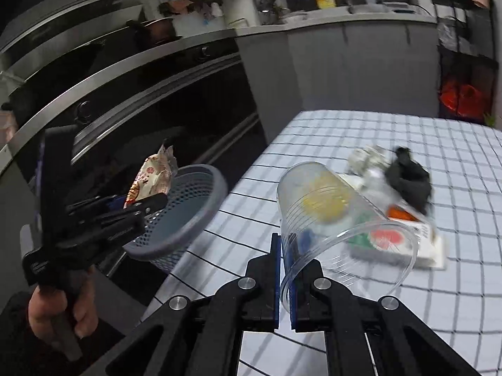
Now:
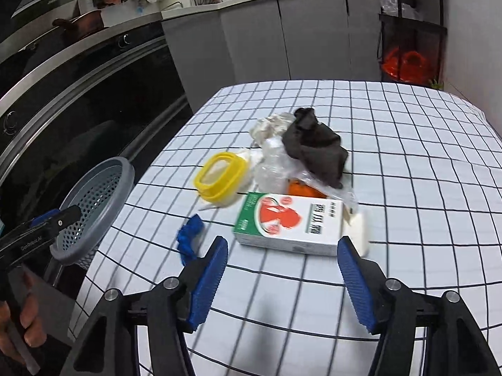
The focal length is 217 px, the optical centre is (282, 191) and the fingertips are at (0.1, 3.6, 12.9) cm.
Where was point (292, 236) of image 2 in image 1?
[397, 251]
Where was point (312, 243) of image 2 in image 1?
[412, 256]
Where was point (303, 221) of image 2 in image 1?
[405, 239]
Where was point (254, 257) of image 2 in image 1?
[361, 266]
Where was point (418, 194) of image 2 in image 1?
[480, 222]
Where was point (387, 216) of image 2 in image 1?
[458, 239]
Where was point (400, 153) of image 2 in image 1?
[466, 188]
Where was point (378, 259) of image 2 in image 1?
[452, 271]
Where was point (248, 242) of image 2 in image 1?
[360, 254]
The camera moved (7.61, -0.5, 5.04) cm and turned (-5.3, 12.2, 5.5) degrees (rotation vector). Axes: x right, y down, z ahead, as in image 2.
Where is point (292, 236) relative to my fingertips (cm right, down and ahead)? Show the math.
In image 1: (397, 251)
Lens distortion: too large to triangulate
Depth by eye ≈ 18.3 cm
Right of the camera = (x - centre x) · depth / focal length = (292 - 282) · 18.3 / 217 = 0.8 cm
Down from the camera = (y - centre y) · depth / focal length = (236 - 191) · 18.3 / 217 = 3.8 cm
Offset = (right, down, depth) - fingertips = (0.8, 3.8, 18.3) - (0.1, 3.6, 12.9) = (0.7, 0.2, 5.4) cm
Between the fingers? no
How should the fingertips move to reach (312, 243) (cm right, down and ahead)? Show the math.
In image 1: (412, 256)
Lens distortion: too large to triangulate
Depth by eye ≈ 17.7 cm
Right of the camera ≈ 2.6 cm
Down from the camera ≈ 4.4 cm
Offset = (right, down, depth) - fingertips = (2.6, 4.4, 17.7) - (0.1, 3.6, 12.9) = (2.5, 0.8, 4.8) cm
Between the fingers? no
